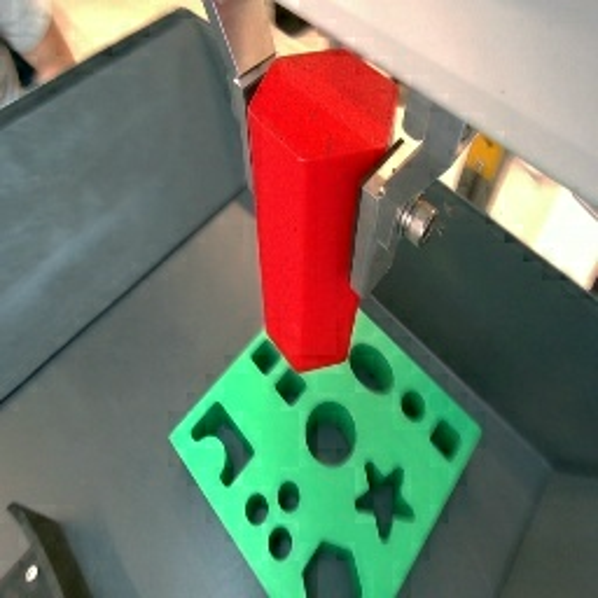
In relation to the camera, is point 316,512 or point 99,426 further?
point 99,426

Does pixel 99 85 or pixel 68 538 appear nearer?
pixel 68 538

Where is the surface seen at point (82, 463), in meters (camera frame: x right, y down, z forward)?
(-0.237, 0.140, 0.410)

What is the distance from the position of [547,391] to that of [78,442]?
0.517 m

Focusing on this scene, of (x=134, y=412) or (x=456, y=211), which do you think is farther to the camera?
(x=134, y=412)

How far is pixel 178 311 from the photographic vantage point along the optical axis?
1.647 ft

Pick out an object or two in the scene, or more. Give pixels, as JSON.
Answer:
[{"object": "prism", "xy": [316, 213]}]

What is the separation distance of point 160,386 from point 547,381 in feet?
1.423

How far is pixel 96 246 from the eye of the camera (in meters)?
0.476

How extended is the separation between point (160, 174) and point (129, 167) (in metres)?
0.043

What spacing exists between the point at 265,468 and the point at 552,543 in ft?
0.944

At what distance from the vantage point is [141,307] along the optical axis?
1.655 feet

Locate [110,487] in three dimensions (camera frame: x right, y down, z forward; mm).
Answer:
(-200, 156, 399)

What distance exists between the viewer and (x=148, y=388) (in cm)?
45.1

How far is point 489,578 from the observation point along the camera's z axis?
360 millimetres

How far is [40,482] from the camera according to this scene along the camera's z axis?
0.401m

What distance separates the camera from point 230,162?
1.934 feet

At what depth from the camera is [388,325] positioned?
0.483 metres
